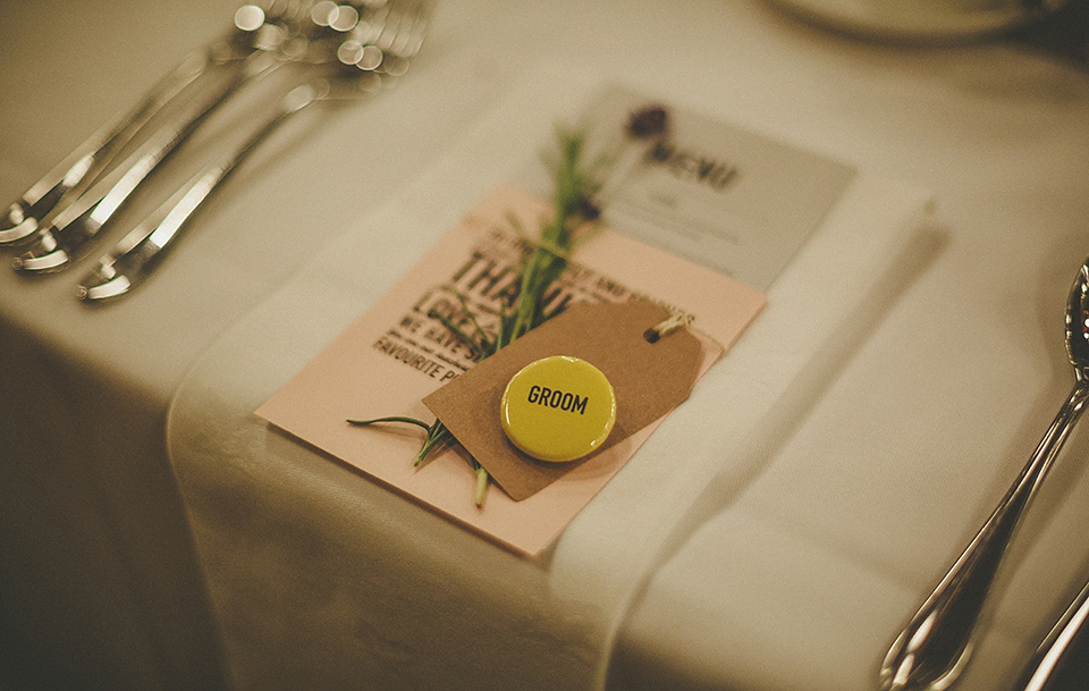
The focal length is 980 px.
- Tell me if the rosemary sprig located at x=532, y=274 is nearer to the camera than 0.7 m.
- Yep.
- How far away from the viewer does the yellow round badge located at x=558, y=409 sit?
- 0.272 m.
- depth from camera for the brown paper tag located at x=600, y=348
- 0.299 m.
- Along the viewing direction, how far away is point x=1026, y=246?
- 0.341 m.
- Find out if point x=651, y=413 is farther than 0.7 m from the camera
- Nope.
- i need the depth for point x=811, y=314
- 0.314 m.
- Is point x=676, y=115 nearer than 0.9 m to the camera or not?
- Yep.
